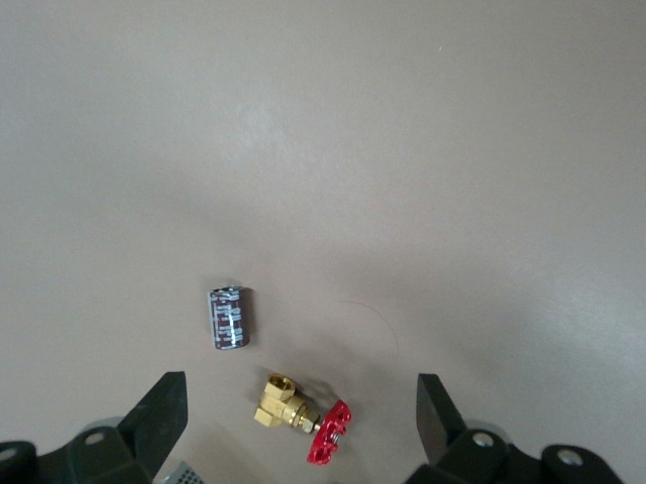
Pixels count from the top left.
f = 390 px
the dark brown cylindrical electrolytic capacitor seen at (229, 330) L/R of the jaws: Left.
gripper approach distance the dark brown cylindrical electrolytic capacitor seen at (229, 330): 14.2 cm.
